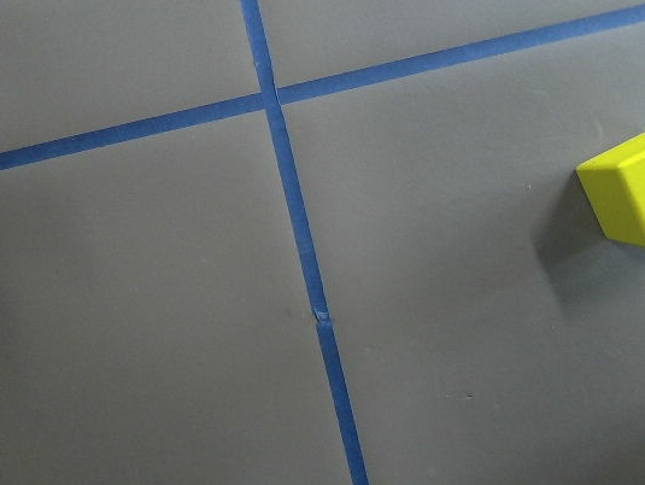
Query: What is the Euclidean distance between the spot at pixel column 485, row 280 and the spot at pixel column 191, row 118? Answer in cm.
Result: about 20.0 cm
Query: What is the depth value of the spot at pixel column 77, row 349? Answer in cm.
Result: about 33.9 cm
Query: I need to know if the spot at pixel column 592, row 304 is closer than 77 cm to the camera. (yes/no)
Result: yes
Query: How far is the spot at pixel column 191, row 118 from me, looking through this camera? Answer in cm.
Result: about 32.8 cm
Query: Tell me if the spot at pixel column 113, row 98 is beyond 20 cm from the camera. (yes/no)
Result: yes
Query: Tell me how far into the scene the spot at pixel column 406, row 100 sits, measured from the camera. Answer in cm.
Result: about 32.9 cm
